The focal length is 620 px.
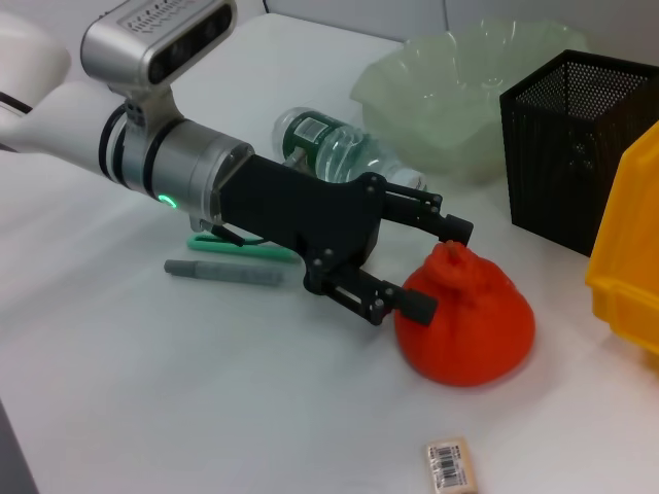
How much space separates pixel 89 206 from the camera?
0.667 metres

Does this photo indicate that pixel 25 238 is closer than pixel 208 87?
Yes

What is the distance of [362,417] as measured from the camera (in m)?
0.380

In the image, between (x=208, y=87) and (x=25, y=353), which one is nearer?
(x=25, y=353)

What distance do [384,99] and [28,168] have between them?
0.461 meters

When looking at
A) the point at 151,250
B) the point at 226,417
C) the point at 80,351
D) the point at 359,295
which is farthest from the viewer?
the point at 151,250

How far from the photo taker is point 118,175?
0.399 meters

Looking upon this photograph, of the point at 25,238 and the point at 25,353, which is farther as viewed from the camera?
the point at 25,238

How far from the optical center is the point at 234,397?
0.417m

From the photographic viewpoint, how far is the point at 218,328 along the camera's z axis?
0.472m

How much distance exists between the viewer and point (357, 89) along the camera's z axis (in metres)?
0.592

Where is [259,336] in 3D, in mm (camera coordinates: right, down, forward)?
(-56, 64, 456)

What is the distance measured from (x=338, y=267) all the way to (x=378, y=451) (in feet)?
0.356

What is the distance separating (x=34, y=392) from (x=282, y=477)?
0.729 ft

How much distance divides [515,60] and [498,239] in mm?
237

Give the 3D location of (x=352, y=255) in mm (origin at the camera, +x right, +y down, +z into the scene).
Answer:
(9, 4, 361)

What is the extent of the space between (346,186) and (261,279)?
0.482 ft

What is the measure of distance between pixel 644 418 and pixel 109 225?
0.498 meters

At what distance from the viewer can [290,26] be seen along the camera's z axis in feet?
3.066

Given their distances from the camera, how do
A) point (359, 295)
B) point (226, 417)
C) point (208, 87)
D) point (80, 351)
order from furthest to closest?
point (208, 87) > point (80, 351) > point (226, 417) > point (359, 295)

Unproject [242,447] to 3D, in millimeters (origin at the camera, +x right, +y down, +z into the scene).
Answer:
(-58, 123, 386)

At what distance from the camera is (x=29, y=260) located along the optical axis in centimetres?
61.2

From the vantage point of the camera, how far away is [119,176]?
400mm
